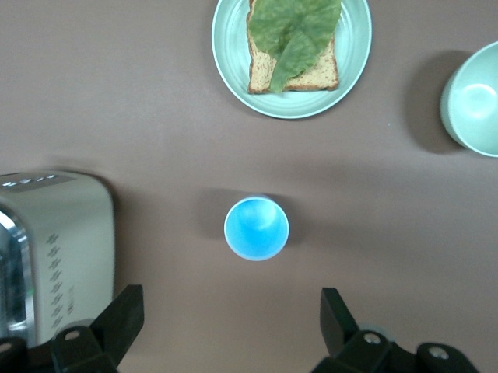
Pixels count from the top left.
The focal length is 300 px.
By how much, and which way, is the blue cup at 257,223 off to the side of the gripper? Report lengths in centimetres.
1.8 to the right

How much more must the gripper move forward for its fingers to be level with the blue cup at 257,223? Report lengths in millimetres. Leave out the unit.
272

